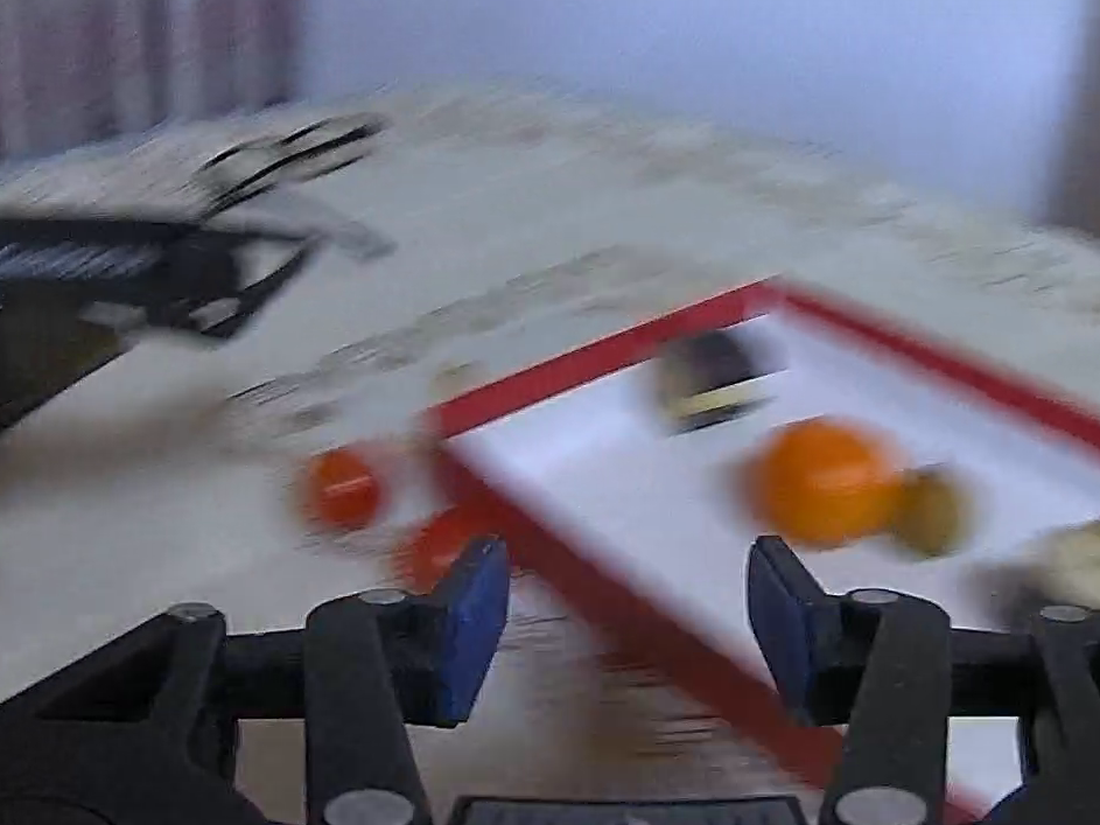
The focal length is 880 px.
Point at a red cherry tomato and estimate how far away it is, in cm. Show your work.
Pixel: (342, 483)
Endpoints: (334, 449), (350, 529)
Apparent span = sqrt((350 - 334)**2 + (529 - 449)**2) = 82 px
Physical span ~ 2.4 cm
Distance = focal length * physical span / apparent span = 880 * 2.4 / 82 = 25.8 cm
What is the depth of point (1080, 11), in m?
0.807
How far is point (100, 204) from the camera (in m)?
0.471
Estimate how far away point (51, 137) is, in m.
0.971
